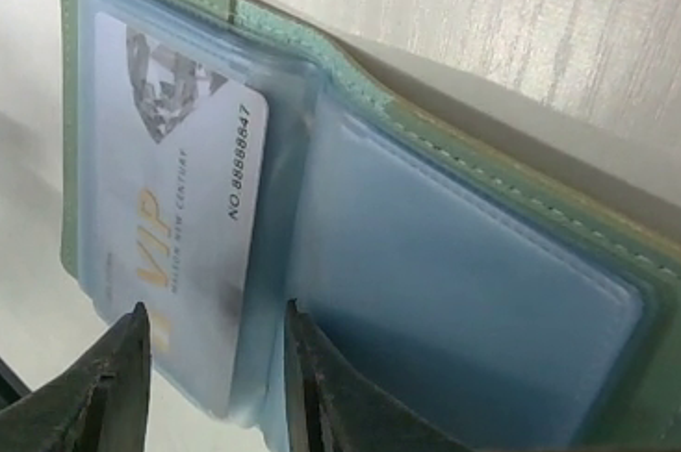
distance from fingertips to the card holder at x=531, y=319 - 6.5 cm
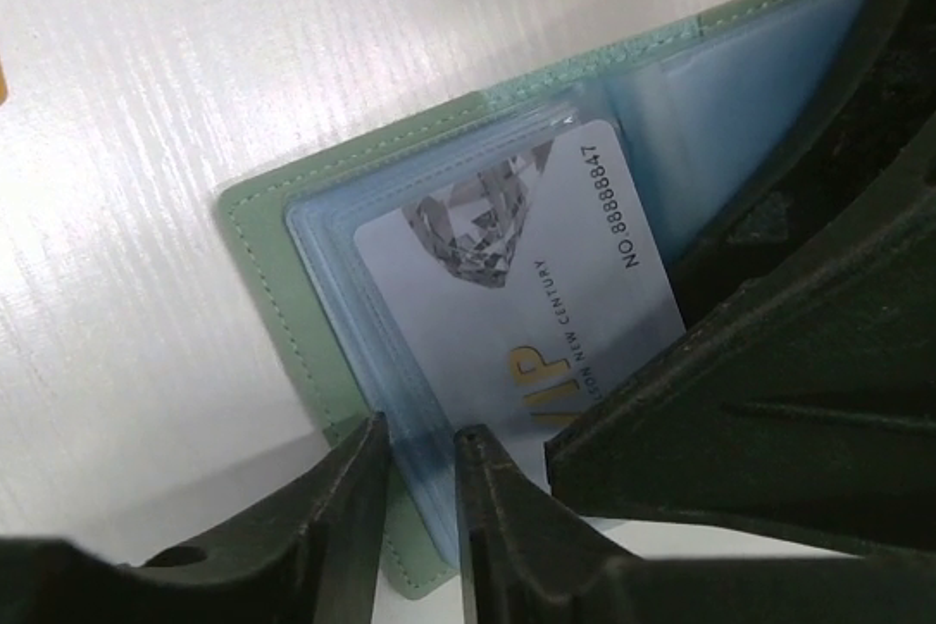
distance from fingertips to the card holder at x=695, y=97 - 10.0 cm
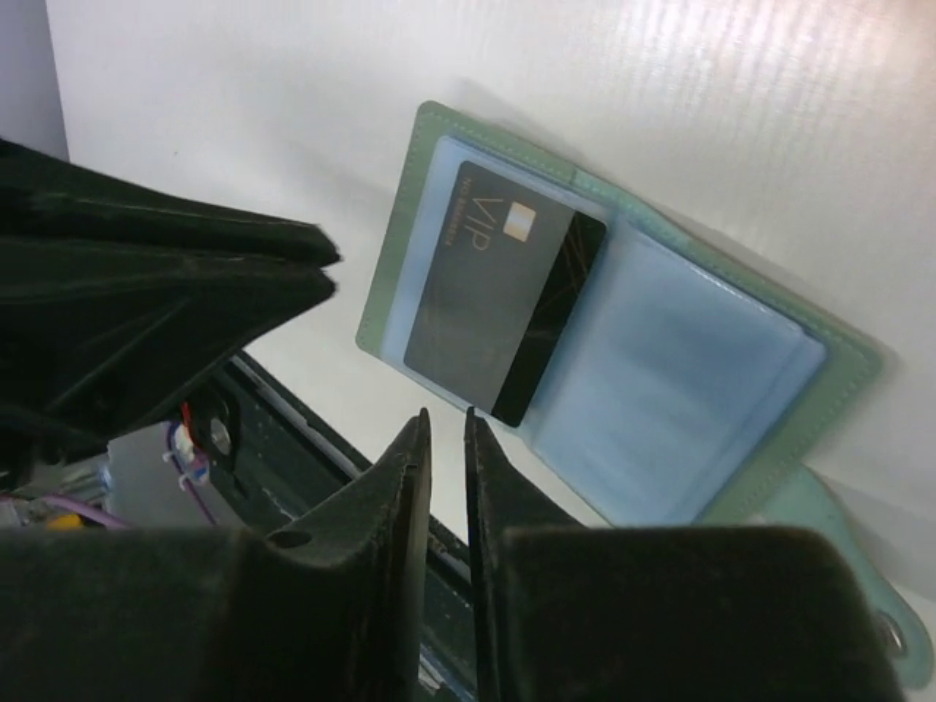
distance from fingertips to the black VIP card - 7.4 cm
